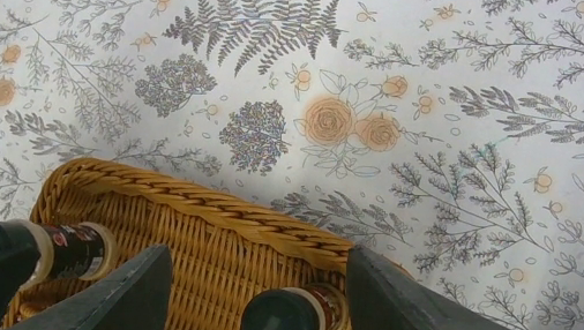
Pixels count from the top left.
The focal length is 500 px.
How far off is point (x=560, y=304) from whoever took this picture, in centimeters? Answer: 34.4 centimeters
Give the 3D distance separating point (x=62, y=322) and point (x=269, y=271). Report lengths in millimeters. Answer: 297 millimeters
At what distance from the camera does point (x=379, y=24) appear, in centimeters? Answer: 41.2 centimeters
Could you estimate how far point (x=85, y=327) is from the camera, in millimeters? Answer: 81 millimeters
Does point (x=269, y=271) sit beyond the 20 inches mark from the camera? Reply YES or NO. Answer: NO
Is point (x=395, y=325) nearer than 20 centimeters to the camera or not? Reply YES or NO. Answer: YES
